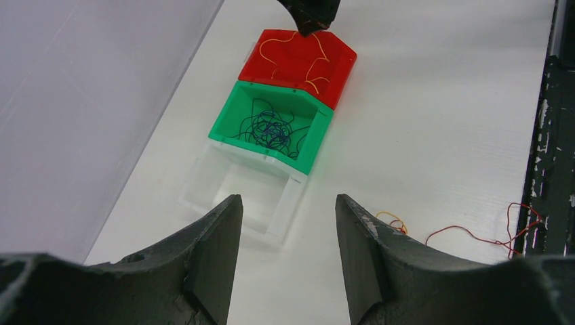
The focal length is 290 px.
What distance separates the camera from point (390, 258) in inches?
2.79

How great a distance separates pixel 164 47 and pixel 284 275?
1.914 ft

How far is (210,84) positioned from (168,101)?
0.414ft

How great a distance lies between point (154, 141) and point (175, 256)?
2.172 ft

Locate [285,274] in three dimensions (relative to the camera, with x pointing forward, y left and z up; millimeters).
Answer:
(448, 10, -170)

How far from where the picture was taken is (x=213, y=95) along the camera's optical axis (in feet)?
2.147

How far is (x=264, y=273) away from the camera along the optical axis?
1.510ft

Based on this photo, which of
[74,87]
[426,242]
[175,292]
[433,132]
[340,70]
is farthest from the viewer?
[74,87]

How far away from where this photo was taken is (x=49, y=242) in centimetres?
55.5

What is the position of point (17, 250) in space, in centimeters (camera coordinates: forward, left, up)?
(51.3, 48.5, -15.3)

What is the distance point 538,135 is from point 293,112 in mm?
369

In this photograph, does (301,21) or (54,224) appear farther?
(54,224)

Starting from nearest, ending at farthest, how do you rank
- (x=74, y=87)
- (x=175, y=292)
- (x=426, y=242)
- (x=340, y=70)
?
(x=175, y=292) → (x=426, y=242) → (x=340, y=70) → (x=74, y=87)

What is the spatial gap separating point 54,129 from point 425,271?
662mm

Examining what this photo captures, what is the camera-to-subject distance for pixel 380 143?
0.475m

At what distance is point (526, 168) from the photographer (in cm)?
39.0

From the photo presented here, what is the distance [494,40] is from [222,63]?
0.540 metres

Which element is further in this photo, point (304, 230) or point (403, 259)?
point (304, 230)

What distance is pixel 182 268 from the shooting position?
6.9 centimetres

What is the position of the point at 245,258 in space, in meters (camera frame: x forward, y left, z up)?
(0.480, 0.076, -0.157)

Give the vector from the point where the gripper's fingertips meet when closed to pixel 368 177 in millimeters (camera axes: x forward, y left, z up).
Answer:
(312, -122, -3)

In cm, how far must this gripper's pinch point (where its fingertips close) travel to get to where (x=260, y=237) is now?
30.1

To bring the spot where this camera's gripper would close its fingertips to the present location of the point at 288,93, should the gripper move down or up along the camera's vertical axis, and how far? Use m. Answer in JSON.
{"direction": "up", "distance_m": 0.134}

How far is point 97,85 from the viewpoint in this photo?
1.890 ft

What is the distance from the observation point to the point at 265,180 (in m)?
0.522

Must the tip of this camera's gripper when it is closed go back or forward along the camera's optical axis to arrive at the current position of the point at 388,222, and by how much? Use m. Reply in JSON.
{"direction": "forward", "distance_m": 0.276}
